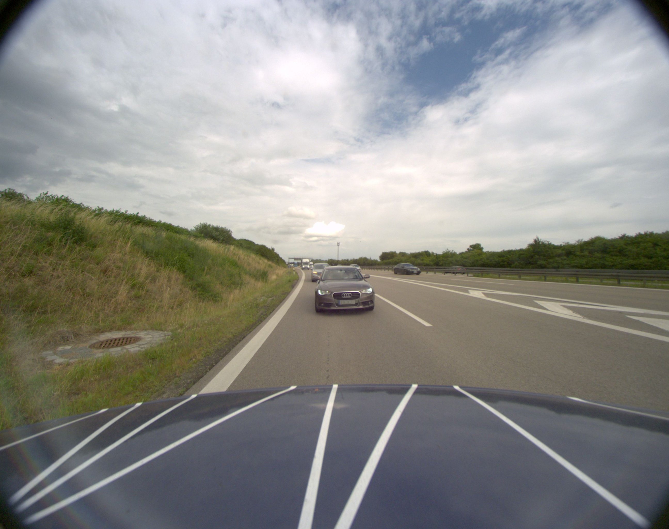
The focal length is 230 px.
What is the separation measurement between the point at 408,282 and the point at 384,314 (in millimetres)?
12189

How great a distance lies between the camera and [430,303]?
30.2 feet

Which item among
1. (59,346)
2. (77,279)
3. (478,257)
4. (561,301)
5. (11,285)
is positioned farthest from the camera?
(478,257)

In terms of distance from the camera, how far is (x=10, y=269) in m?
6.09

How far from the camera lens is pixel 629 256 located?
2683 cm

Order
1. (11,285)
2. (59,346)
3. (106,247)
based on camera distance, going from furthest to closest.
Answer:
(106,247) > (11,285) > (59,346)

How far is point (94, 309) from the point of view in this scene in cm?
660

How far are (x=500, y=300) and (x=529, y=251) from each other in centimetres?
4022

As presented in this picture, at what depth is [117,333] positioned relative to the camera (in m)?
5.93

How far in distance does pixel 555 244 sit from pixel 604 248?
634 cm

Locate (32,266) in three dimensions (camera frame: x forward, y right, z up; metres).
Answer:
(6.50, -8.41, 0.02)

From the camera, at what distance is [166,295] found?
369 inches

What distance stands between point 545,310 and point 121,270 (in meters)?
15.4

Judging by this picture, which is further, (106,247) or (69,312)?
(106,247)

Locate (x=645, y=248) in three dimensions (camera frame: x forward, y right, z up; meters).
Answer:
(26.76, 35.25, 2.14)

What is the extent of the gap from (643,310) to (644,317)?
146cm

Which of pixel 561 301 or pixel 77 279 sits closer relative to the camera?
pixel 77 279

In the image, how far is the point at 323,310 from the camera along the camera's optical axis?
668 cm

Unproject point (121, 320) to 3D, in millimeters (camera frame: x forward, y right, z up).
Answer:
(6580, -6015, -1499)

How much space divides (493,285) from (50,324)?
19.7m

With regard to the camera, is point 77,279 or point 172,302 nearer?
point 77,279

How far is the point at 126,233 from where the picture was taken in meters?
12.2

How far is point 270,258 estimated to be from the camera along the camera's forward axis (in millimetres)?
65035
